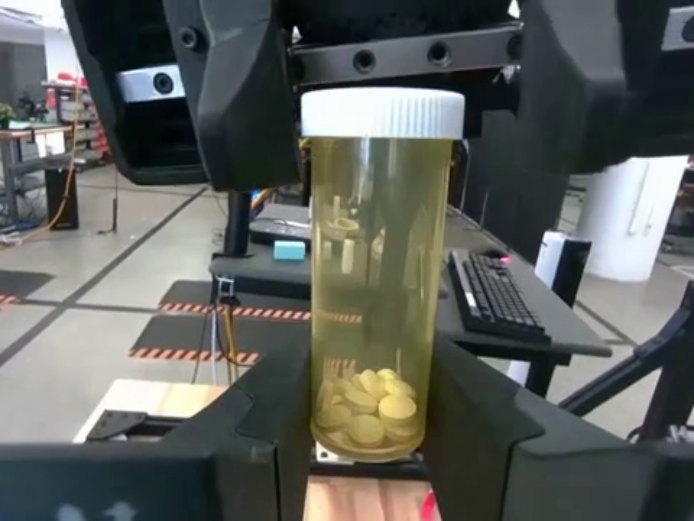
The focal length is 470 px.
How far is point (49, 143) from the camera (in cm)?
399.7
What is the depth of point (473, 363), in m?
0.084
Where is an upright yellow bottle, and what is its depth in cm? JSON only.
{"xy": [379, 275], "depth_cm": 7.7}
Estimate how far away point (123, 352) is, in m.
2.355
